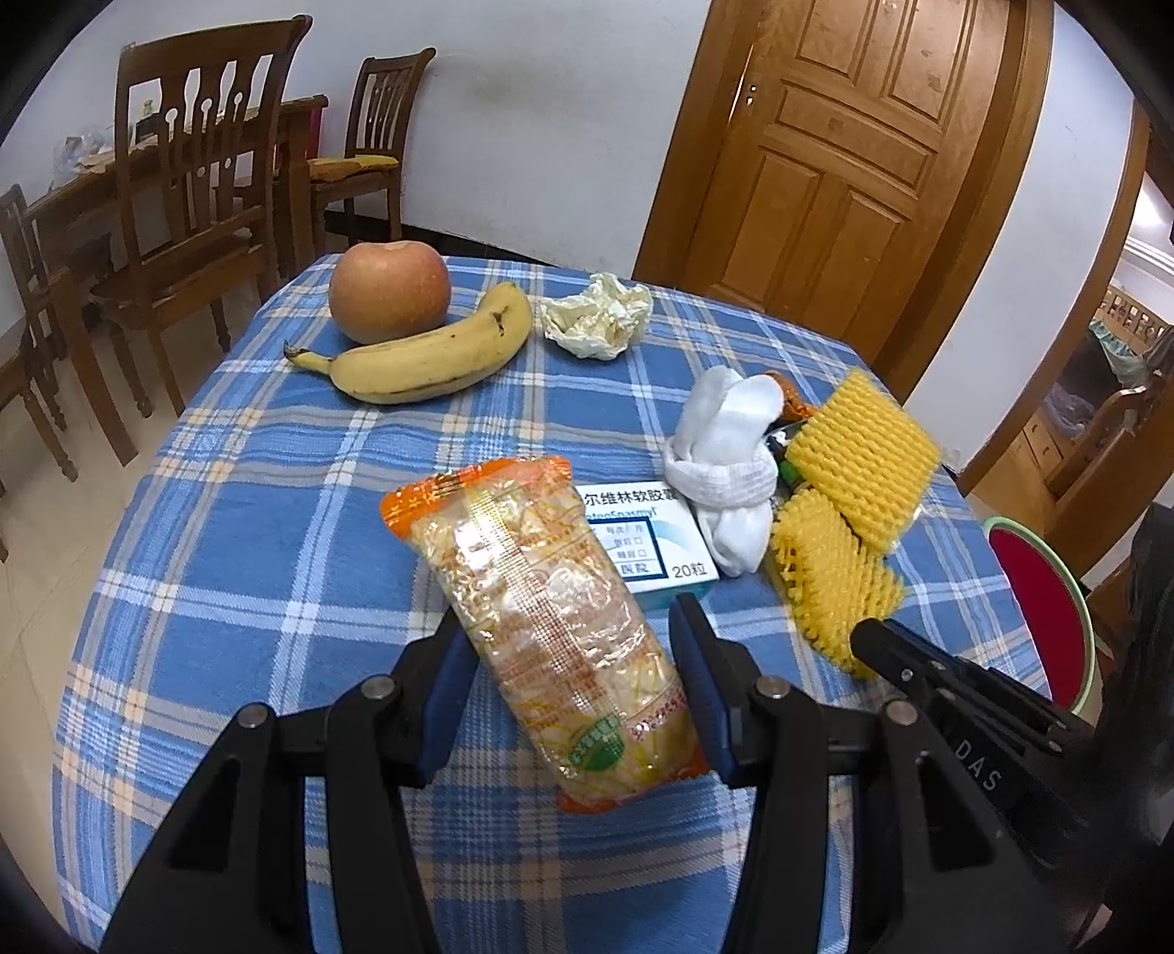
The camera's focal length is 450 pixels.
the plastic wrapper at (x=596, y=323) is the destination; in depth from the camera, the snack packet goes farther
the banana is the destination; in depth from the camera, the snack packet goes farther
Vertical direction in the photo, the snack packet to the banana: up.
